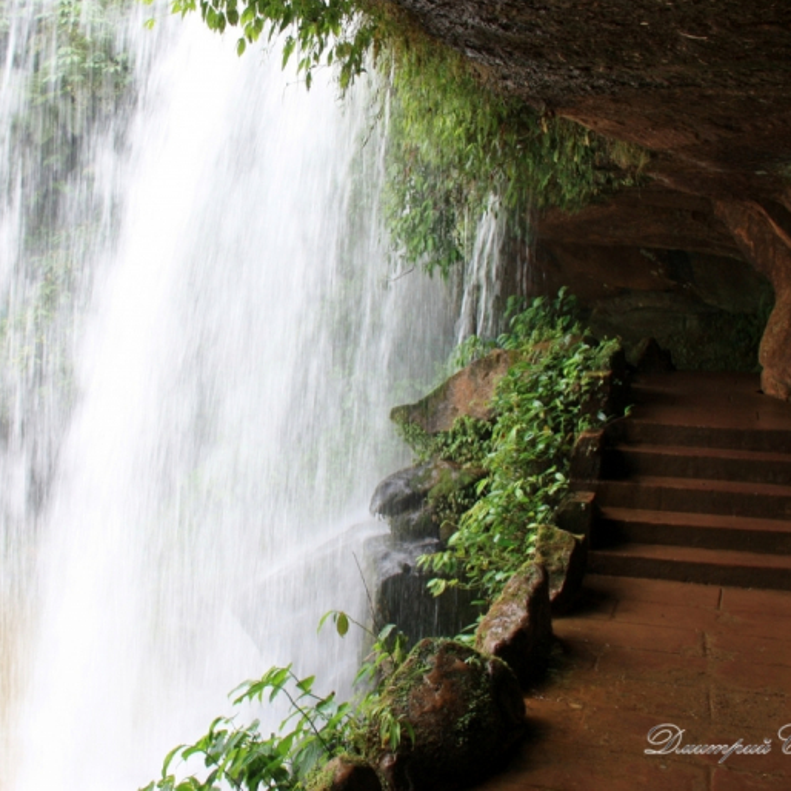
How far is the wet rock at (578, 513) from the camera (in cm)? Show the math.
Edge pixels: (581, 490), (573, 533)
Physical size ~ 30.1 cm
Apparent size = sqrt((581 - 573)**2 + (533 - 490)**2) = 44 px
Focal length ~ 910 px
Depth = focal length * physical size / apparent size = 910 * 30.1 / 44 = 622.5 cm
